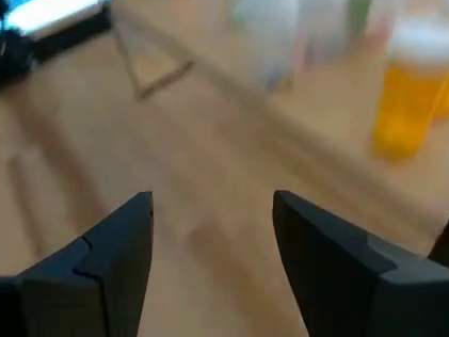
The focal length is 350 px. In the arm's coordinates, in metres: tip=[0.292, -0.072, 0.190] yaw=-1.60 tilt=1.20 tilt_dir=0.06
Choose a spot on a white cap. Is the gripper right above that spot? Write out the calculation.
White cap: at (429, 42)
Spot straight below the gripper: below the picture
Gap right in the picture ≈ 0.086 m
Gap up in the picture ≈ 0.056 m
Picture right, in the arm's axes = (cos(yaw), sin(yaw)) = (cos(-1.60), sin(-1.60)) = (-0.029, -1.000)
Picture up, in the arm's axes = (-sin(yaw), cos(yaw)) = (1.000, -0.029)
Move = gap right * picture right + gap up * picture up = 0.086 * (-0.029, -1.000) + 0.056 * (1.000, -0.029) = (0.054, -0.088) m
Goal = tip + move = (0.292, -0.072) + (0.054, -0.088) = (0.346, -0.160) m
Length of the move = sqrt(0.054^2 + (-0.088)^2) = 0.103 m
Lined up (within 0.02 m)? 0.103 >= 0.02, so no
